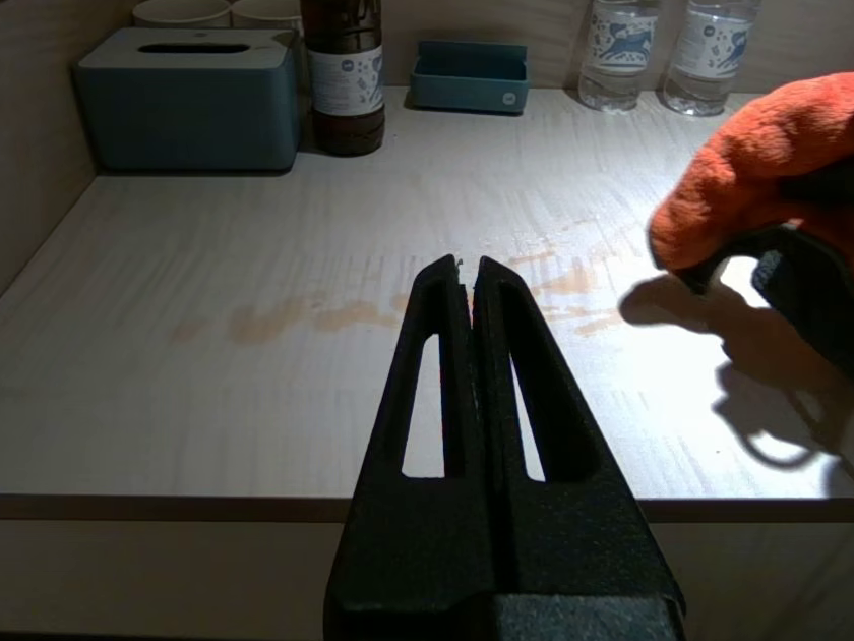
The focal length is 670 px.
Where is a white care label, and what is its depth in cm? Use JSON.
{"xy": [345, 74], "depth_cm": 53.2}
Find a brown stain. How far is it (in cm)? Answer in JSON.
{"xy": [254, 326], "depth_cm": 40.5}
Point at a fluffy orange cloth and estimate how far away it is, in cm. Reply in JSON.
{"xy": [833, 117], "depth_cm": 31.7}
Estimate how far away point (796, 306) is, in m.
0.35
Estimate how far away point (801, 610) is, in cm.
37.8
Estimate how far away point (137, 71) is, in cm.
48.9
